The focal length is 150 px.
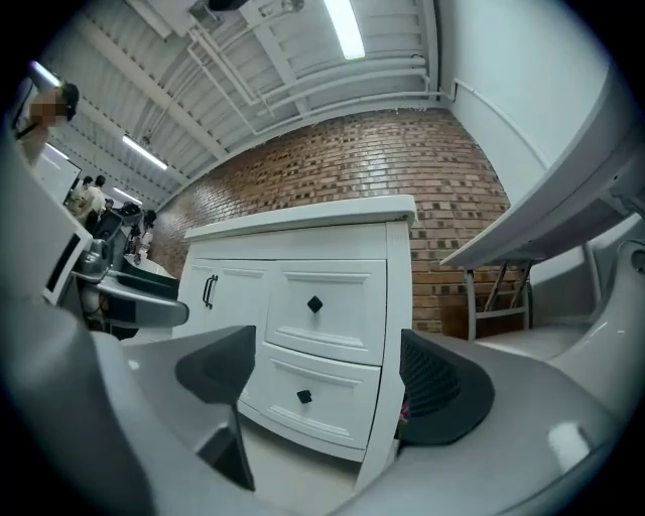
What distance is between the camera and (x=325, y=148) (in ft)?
3.546

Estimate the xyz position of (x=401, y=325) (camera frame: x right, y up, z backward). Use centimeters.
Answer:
(14.1, -12.6, -24.7)

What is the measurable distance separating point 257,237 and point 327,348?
364 millimetres

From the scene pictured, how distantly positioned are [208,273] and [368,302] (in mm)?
581

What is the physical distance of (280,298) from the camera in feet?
1.185

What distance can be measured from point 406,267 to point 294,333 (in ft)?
0.912

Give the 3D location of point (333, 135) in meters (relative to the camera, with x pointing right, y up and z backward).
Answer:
(0.076, 1.040, -1.109)

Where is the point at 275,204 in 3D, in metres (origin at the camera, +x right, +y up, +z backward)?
(-0.363, 0.390, -1.075)

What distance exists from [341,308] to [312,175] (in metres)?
0.997

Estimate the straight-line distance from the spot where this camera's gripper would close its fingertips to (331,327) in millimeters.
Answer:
214

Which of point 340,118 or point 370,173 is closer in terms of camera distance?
point 370,173

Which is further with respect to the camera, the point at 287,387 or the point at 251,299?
the point at 251,299

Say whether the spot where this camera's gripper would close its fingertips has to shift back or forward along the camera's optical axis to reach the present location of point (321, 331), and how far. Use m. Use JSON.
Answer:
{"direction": "forward", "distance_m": 0.196}

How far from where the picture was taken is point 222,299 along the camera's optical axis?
1.442 feet

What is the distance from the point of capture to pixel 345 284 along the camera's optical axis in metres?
0.313

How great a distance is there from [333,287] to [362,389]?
21.5 cm

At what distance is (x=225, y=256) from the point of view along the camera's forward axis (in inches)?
19.30

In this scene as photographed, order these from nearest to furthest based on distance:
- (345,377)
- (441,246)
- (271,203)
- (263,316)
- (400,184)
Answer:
(345,377) → (263,316) → (441,246) → (400,184) → (271,203)

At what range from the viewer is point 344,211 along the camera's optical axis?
1.066 ft

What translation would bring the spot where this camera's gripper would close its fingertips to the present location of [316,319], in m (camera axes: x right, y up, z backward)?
(-0.009, -0.085, -0.207)

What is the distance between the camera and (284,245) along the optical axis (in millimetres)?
401

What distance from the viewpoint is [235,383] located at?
2.29 inches

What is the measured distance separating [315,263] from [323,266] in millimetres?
20

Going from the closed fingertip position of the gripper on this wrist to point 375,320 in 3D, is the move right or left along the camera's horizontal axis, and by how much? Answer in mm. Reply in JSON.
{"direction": "right", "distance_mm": 104}

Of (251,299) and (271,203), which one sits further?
(271,203)

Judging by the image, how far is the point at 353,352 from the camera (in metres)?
0.264

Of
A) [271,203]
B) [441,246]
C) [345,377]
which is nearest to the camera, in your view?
[345,377]
